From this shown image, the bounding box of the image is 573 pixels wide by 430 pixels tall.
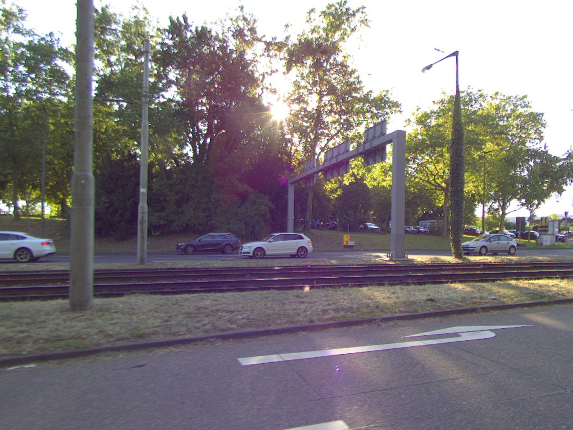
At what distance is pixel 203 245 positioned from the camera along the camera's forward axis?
92.6 feet

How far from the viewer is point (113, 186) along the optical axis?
32.3 m

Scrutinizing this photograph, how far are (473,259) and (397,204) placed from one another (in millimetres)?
4068

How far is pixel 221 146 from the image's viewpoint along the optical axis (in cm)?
3823

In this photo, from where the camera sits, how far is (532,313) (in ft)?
21.8

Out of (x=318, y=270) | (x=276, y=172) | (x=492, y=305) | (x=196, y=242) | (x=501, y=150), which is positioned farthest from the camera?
(x=501, y=150)

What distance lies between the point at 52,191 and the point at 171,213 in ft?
114

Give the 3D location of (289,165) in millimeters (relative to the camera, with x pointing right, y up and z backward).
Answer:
(358, 5246, -43970)

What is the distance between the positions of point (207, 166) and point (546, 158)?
4755cm

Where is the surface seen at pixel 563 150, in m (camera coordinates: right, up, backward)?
(37.47, 8.43, -52.72)

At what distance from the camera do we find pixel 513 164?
2151 inches

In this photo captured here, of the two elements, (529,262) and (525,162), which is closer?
(529,262)

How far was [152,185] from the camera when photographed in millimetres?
33493

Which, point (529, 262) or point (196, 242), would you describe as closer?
point (529, 262)

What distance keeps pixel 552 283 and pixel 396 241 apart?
9471 millimetres

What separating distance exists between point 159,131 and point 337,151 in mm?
15666

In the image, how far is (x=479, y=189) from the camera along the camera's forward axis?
4638 centimetres

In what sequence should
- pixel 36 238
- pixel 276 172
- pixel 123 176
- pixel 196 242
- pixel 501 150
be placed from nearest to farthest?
pixel 36 238
pixel 196 242
pixel 123 176
pixel 276 172
pixel 501 150

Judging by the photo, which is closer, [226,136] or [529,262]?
[529,262]

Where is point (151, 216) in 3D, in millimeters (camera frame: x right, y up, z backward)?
(-10989, -119, -32965)

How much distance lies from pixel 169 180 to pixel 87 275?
29.9m

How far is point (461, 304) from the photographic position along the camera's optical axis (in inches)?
274

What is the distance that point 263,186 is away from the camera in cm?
3848
